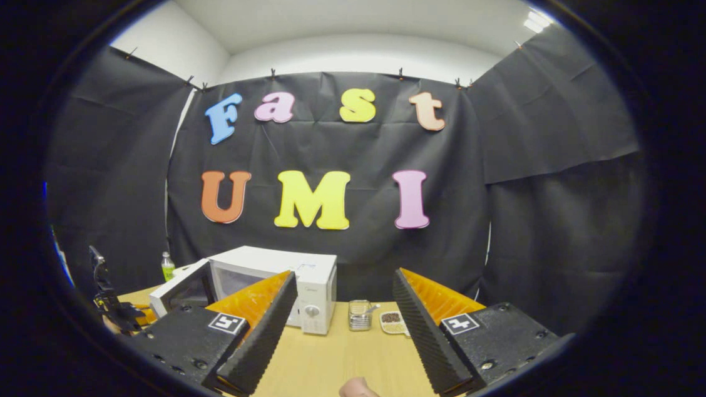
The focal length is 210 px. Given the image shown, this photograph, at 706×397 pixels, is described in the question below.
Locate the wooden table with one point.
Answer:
(325, 359)

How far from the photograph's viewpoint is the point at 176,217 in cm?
75.0

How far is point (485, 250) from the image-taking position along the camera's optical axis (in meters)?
0.836

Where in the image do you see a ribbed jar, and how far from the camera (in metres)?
[360,314], 0.553 metres

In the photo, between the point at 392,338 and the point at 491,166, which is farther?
the point at 491,166

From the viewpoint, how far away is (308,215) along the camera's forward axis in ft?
2.950

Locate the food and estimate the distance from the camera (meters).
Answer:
(393, 322), 0.579 meters

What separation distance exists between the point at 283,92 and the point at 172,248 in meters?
1.179

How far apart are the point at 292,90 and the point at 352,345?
1368 millimetres

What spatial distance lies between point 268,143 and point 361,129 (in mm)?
483

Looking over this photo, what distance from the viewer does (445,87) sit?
0.967 meters

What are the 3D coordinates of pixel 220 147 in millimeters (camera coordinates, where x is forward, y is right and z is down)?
(873, -702, -309)

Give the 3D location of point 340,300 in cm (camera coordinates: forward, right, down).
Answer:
(84.8, -5.3, 55.6)

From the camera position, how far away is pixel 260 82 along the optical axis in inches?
37.26

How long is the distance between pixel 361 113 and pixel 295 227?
2.400 feet

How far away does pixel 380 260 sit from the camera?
34.28 inches

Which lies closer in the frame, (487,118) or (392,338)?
(392,338)

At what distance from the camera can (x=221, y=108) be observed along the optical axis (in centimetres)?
86.7

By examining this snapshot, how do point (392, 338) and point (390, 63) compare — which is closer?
point (392, 338)

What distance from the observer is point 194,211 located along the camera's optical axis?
80.6cm
